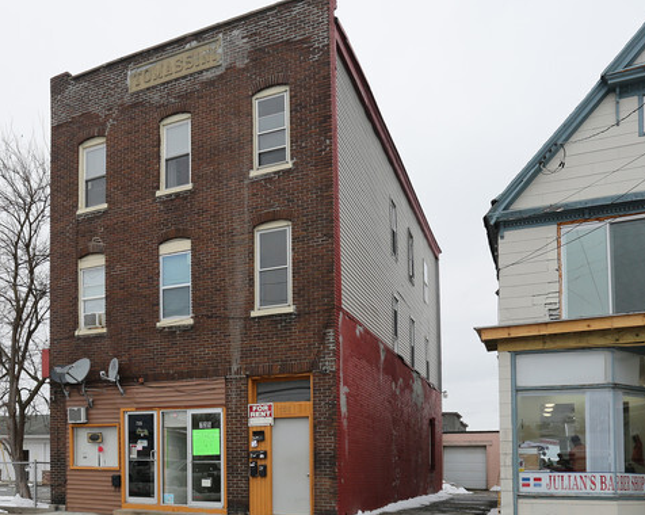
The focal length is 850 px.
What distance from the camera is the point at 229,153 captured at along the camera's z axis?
19.2 metres

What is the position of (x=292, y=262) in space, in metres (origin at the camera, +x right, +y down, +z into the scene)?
(-0.65, 0.10, 18.15)

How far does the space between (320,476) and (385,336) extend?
6.48 m

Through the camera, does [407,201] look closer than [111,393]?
No

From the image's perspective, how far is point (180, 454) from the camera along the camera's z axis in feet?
62.4

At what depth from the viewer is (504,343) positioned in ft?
53.4

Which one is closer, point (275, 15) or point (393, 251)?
point (275, 15)

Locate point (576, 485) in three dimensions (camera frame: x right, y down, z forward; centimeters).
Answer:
(444, 401, 1544)

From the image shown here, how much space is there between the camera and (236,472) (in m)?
18.0

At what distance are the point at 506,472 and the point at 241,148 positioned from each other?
28.7ft

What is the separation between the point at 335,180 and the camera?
1807cm

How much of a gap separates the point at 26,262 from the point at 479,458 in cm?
2288

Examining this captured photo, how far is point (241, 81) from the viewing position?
19209 mm

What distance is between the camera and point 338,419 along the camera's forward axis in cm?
1721

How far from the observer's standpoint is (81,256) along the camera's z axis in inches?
837

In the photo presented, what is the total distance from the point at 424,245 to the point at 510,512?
18528 mm

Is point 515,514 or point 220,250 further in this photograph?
point 220,250

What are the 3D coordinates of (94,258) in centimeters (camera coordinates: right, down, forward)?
(-573, 2, 2106)

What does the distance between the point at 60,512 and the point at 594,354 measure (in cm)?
1285

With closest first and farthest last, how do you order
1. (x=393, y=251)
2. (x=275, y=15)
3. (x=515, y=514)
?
(x=515, y=514) < (x=275, y=15) < (x=393, y=251)

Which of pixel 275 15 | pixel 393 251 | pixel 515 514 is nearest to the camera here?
pixel 515 514

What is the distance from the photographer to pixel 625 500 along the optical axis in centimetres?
1525

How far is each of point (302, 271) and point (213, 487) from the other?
202 inches
